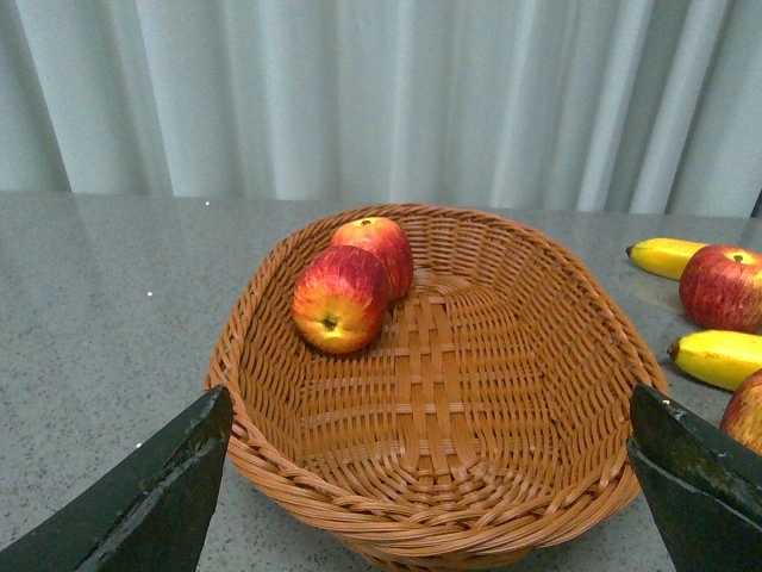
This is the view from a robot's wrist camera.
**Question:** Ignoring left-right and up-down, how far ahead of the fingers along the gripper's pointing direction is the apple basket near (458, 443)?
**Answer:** 11.2 centimeters

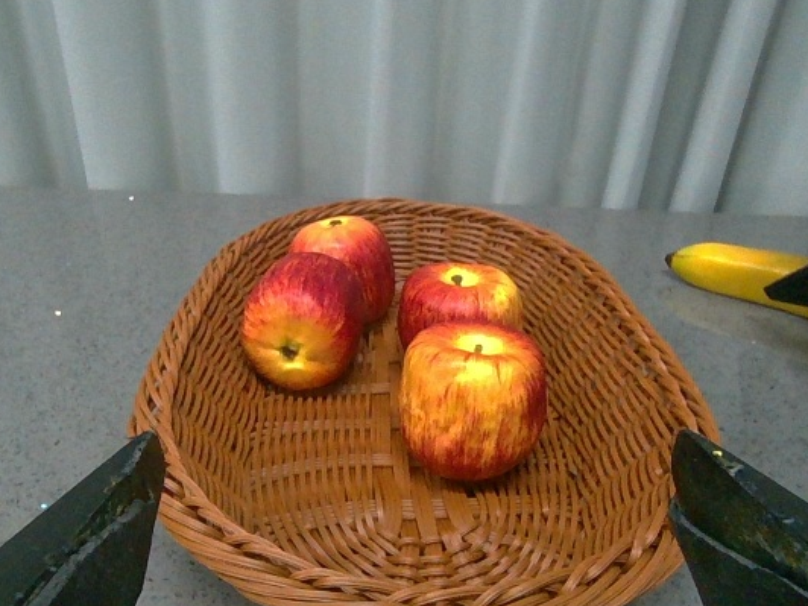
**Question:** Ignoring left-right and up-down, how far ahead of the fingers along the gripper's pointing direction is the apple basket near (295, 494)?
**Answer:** 12.0 centimeters

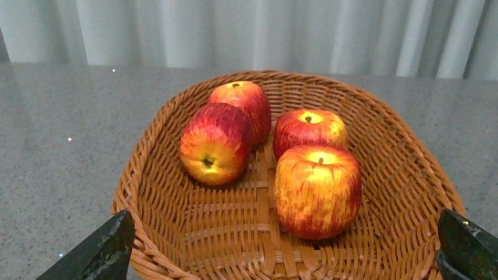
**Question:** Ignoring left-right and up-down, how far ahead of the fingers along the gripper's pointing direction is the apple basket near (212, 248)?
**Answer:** 12.0 centimeters

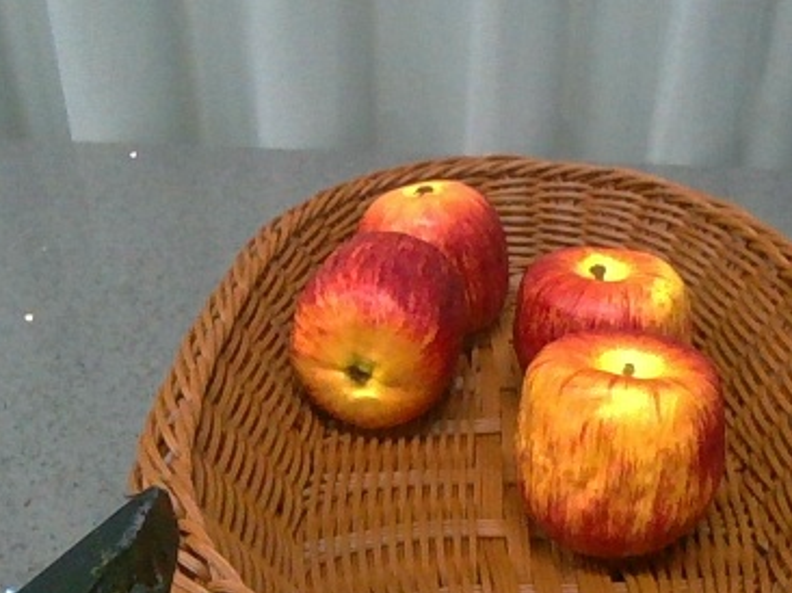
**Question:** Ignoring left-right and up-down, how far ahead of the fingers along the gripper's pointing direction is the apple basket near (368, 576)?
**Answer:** 12.1 centimeters

